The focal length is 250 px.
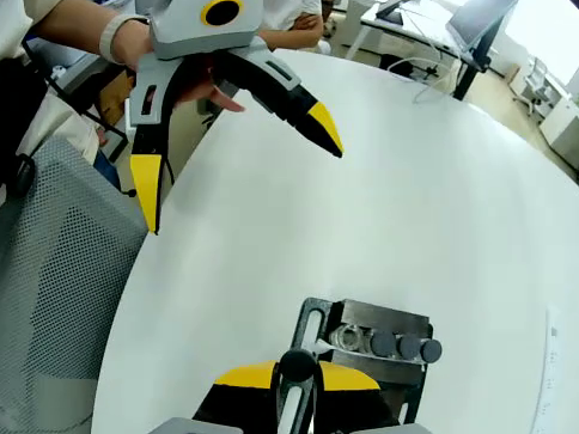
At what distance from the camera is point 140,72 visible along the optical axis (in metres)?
0.14

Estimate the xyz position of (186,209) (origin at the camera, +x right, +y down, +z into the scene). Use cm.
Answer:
(-11.5, -1.0, 26.6)

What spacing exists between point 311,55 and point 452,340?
22.48 inches

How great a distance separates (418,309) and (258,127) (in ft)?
0.98

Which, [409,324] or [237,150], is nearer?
[409,324]

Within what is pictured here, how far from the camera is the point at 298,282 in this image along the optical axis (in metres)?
0.23

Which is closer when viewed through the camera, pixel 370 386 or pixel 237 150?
pixel 370 386

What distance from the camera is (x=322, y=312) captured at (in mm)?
216

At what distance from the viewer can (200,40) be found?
0.457ft

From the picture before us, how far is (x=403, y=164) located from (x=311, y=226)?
16.8cm

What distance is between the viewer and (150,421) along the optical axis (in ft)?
0.50

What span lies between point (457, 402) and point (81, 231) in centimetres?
43.4

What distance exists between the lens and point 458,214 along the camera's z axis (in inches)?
11.22

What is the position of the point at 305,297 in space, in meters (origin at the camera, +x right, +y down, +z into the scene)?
(0.015, 0.074, 0.225)

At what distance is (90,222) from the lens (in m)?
0.20

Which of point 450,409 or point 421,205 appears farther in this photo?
point 421,205

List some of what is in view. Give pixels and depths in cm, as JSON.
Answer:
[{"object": "stopper", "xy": [298, 362], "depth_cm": 10.9}]

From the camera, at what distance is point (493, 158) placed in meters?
0.36
